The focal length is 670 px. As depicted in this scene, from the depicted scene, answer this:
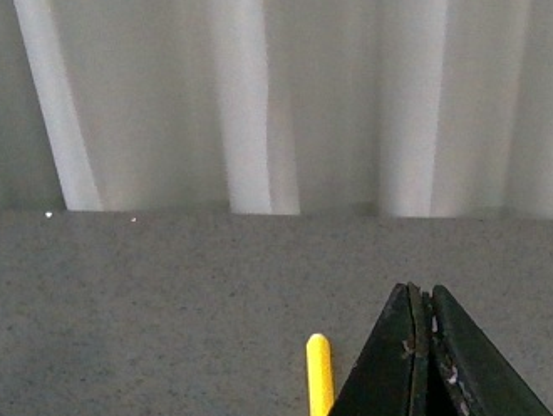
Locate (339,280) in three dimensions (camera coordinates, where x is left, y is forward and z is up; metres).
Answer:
(-0.052, 0.543, -0.058)

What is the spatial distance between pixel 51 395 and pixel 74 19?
28.0 centimetres

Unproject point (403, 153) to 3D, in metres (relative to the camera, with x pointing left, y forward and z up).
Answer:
(-0.112, 0.579, 0.048)

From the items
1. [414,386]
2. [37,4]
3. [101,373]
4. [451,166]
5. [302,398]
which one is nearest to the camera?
[414,386]

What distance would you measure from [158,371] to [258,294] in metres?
0.099

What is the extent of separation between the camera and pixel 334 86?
591 mm

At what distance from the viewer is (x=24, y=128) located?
66.4 centimetres

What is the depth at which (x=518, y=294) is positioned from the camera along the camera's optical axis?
1.684 feet

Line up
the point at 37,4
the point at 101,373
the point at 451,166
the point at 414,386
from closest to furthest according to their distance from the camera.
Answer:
the point at 414,386
the point at 101,373
the point at 37,4
the point at 451,166

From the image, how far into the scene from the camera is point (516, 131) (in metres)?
0.597

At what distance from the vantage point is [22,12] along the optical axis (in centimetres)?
52.9

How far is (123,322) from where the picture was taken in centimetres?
52.1

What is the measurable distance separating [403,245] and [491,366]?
0.505 m

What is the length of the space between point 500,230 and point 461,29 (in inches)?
7.44

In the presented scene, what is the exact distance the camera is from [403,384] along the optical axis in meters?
0.076

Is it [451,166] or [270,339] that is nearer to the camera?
[270,339]

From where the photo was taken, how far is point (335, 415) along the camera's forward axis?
7.2cm

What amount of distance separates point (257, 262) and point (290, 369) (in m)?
0.124

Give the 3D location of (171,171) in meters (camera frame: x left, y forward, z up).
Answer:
(0.101, 0.671, 0.036)

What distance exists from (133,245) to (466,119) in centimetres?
30.9

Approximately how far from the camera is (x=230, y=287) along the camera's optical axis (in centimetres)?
54.7

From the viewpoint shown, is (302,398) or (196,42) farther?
(196,42)
